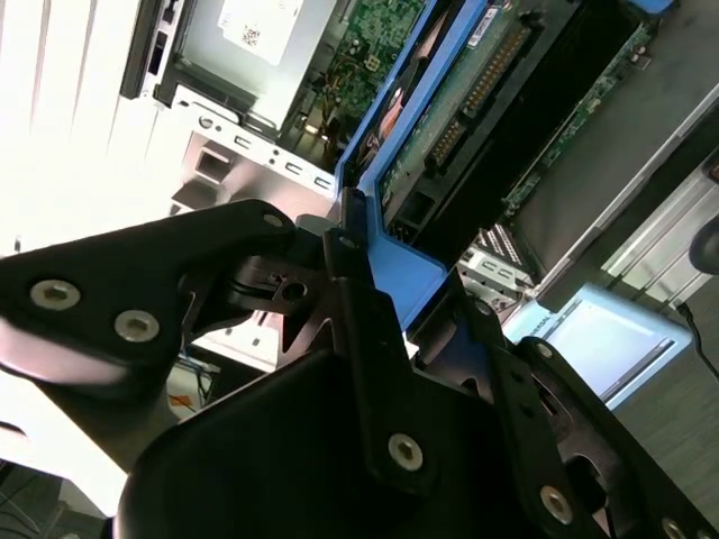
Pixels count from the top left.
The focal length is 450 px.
Checking the point at [521, 216] against the point at [545, 439], the one with less depth is the point at [545, 439].
The camera is separated from the point at [589, 374] by 58.2 cm.
The point at [483, 201] is at a depth of 13.1 cm.
A string stretched from the point at [600, 210] to the point at [553, 101] would measure 24.6 cm.
Depth-wise, of the point at [339, 322] and the point at [600, 210], the nearer is the point at [339, 322].
The Euclidean distance from the point at [589, 374] to the point at [339, 322] measures 59.6 cm.
The camera sees the point at [553, 101] at a depth of 11.6 cm.
